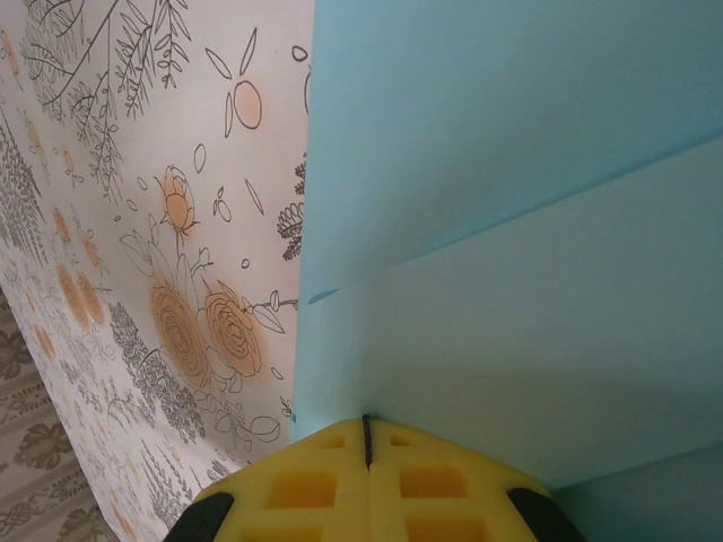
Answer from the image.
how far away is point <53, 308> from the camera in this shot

About 31.3 cm from the camera.

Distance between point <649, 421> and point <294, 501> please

It's about 5.3 cm.

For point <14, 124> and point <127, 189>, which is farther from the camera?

Farther: point <14, 124>

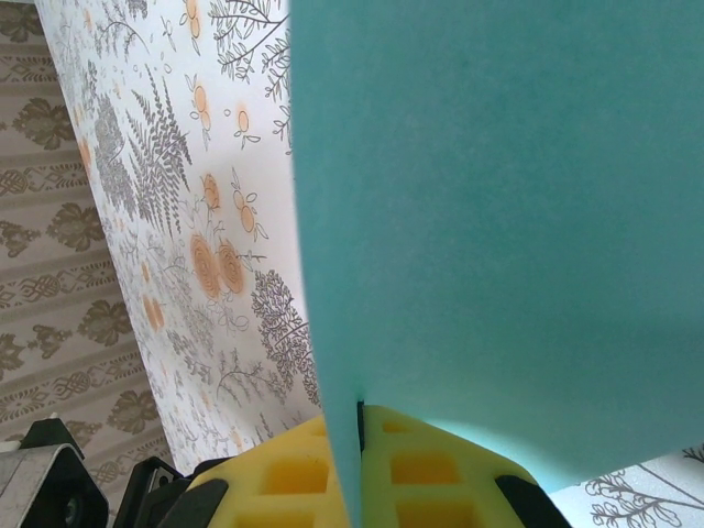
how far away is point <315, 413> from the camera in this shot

About 19.0 cm from the camera.

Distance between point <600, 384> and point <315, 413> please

It's about 13.5 cm.

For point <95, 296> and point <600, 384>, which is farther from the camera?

Farther: point <95, 296>

